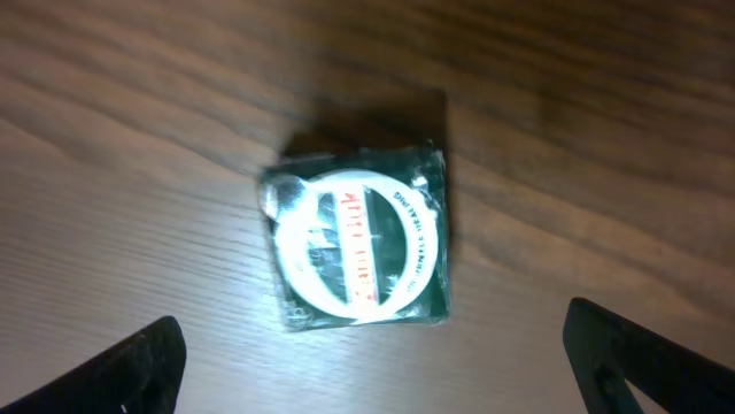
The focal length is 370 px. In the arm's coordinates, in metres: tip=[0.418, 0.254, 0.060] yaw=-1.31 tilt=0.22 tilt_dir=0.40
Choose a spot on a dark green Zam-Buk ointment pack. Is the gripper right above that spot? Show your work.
Dark green Zam-Buk ointment pack: pixel (356, 206)
Going straight down, the gripper lands at: (367, 281)
Gap right in the picture: about -0.003 m
Gap up in the picture: about 0.027 m
Picture right, in the arm's axes = (cos(yaw), sin(yaw)) = (cos(-1.31), sin(-1.31)) = (0.258, -0.966)
Picture up, in the arm's axes = (-sin(yaw), cos(yaw)) = (0.966, 0.258)
Move = gap right * picture right + gap up * picture up = -0.003 * (0.258, -0.966) + 0.027 * (0.966, 0.258) = (0.025, 0.010) m
Target = tip + move = (0.418, 0.254) + (0.025, 0.010) = (0.443, 0.264) m
Distance to move = sqrt(0.025^2 + 0.010^2) = 0.027 m
Lined up (within 0.02 m)? 0.027 >= 0.02, so no
